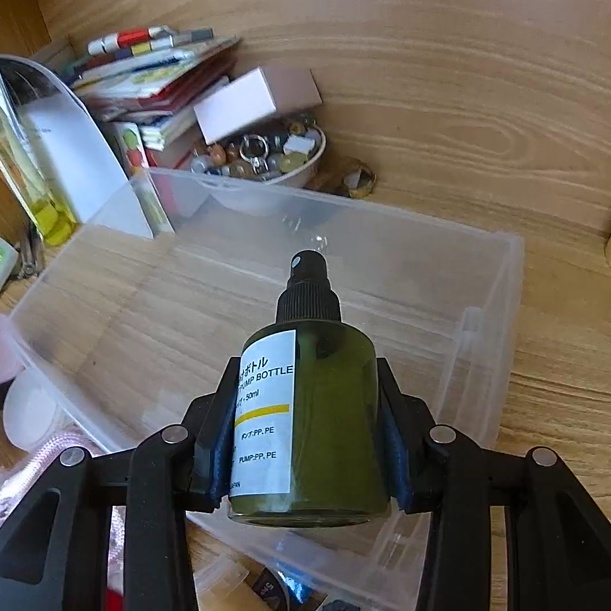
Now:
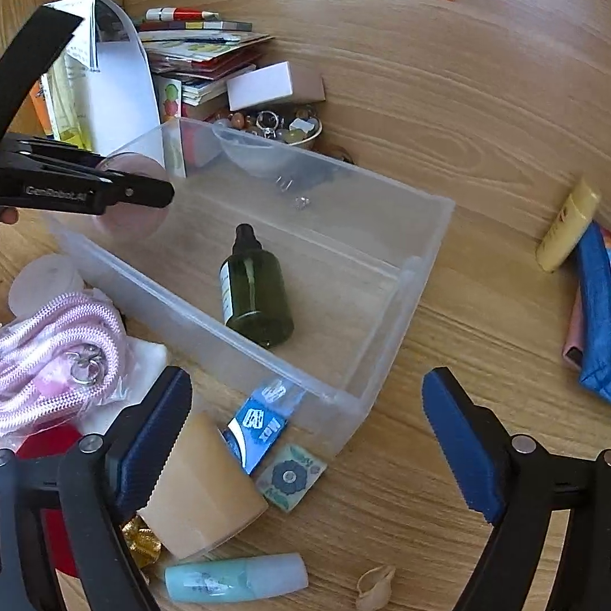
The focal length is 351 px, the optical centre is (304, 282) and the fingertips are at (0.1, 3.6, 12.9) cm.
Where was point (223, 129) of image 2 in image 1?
[203, 176]
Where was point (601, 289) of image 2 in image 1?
out of view
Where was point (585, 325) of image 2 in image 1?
out of view
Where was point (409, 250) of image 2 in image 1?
[467, 301]
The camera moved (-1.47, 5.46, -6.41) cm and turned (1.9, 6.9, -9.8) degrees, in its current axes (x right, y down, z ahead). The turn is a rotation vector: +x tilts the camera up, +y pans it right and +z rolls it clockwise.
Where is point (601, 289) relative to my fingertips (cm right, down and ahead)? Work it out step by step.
In image 1: out of view, so can't triangulate
Depth by eye: about 20.6 cm
Right of the camera: about 23.8 cm
Down from the camera: about 0.5 cm
From the fingertips = (right, down, depth) - fingertips = (23.8, 0.5, 20.6) - (0.1, 3.6, 12.9) = (23.7, -3.1, 7.7) cm
If I closed now, would that point be between the fingertips? no
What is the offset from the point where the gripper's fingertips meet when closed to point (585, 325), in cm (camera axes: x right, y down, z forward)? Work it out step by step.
In image 1: out of view, so can't triangulate
Depth by eye: about 20.6 cm
Right of the camera: about 21.8 cm
Down from the camera: about 3.3 cm
From the fingertips = (right, down, depth) - fingertips = (21.8, 3.3, 20.6) - (0.1, 3.6, 12.9) = (21.7, -0.3, 7.7) cm
If I closed now, would that point be between the fingertips? no
